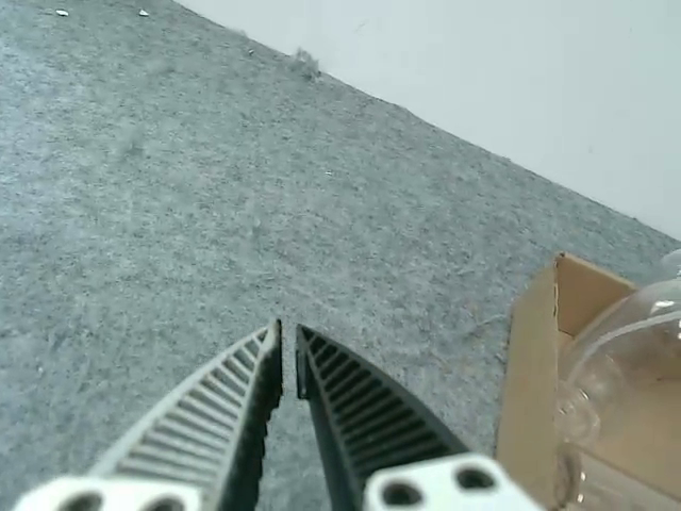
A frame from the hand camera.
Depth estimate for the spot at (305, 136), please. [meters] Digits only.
0.344
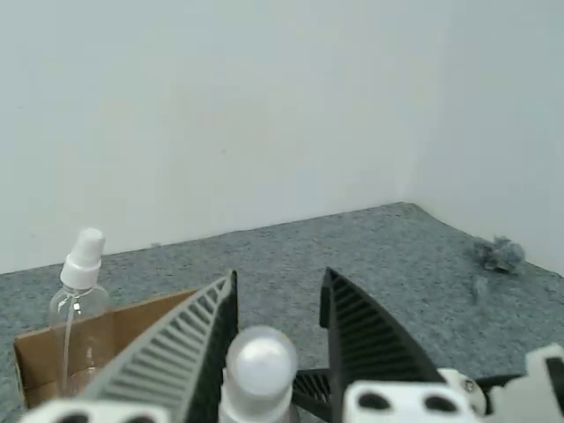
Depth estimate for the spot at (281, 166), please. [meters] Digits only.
0.682
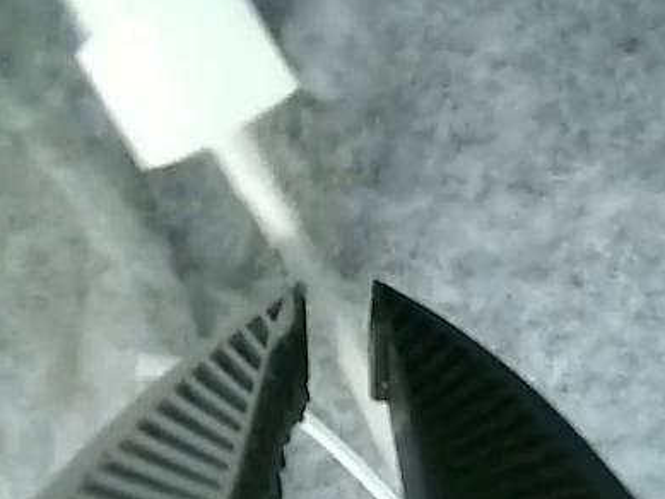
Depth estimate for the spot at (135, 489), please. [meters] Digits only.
0.091
